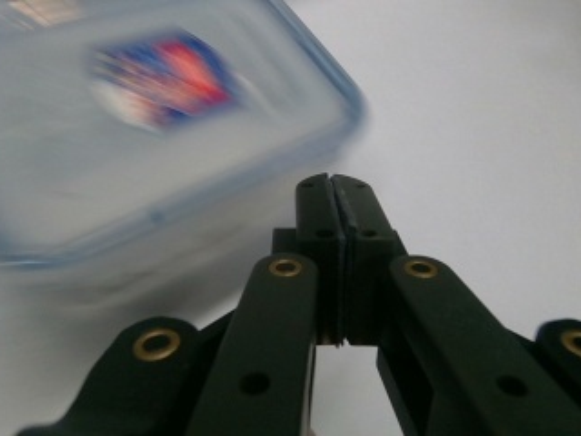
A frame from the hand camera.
How much extra depth does the surface at (229,286) have over the surface at (402,347)?
7.7 cm behind.
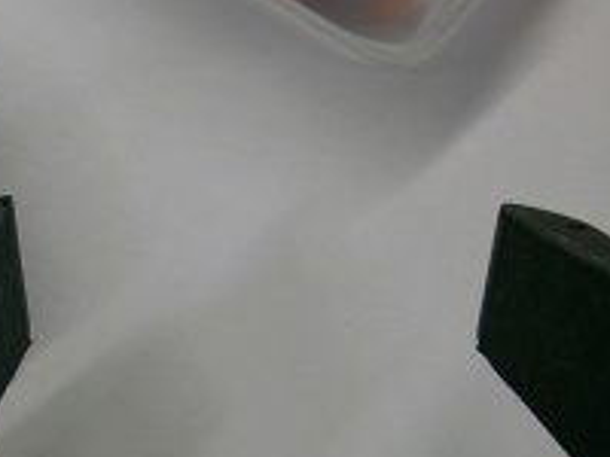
How much extra depth does the surface at (193,71) have over the surface at (44,397)?
5.9 cm behind.
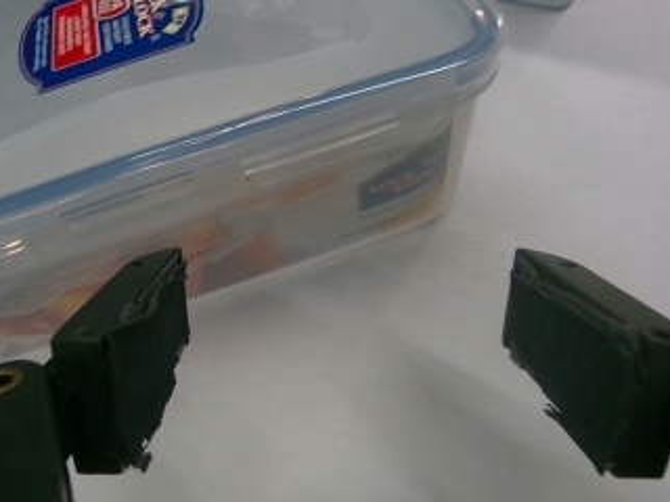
How much extra depth does the surface at (627,95) have over the surface at (105,467)?
12.4 cm behind.
